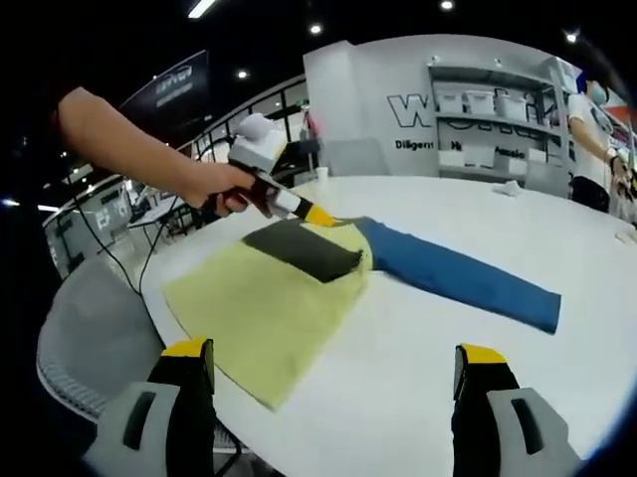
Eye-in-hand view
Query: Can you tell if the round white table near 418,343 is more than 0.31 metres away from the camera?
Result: Nope
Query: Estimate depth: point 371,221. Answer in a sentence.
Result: Seen from the camera, point 371,221 lies at a depth of 0.479 metres.
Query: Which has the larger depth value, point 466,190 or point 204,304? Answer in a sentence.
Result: As for point 466,190 and point 204,304, the farther away is point 466,190.
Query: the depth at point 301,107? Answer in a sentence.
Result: From where the picture was taken, point 301,107 is about 3.258 metres away.
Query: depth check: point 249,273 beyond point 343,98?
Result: Nope
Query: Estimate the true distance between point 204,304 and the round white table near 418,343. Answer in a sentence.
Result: Between point 204,304 and the round white table near 418,343, the distance is 0.308 metres.
